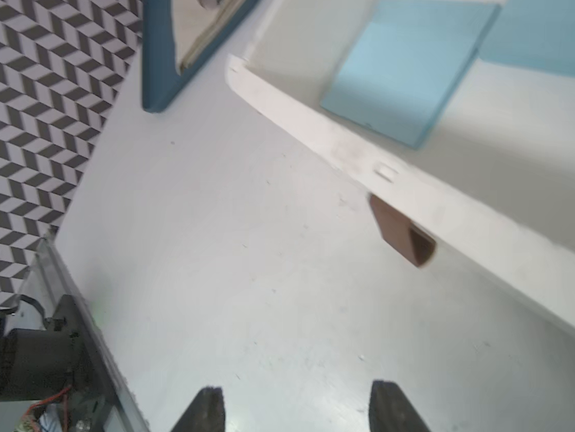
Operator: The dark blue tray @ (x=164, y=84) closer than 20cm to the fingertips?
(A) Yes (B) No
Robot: (B)
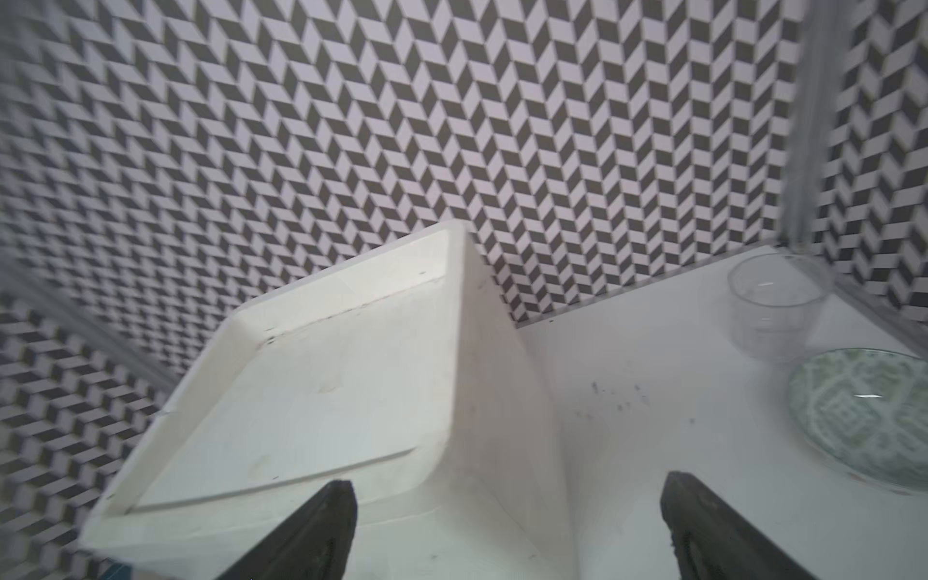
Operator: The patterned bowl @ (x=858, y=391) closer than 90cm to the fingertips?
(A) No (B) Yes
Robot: (B)
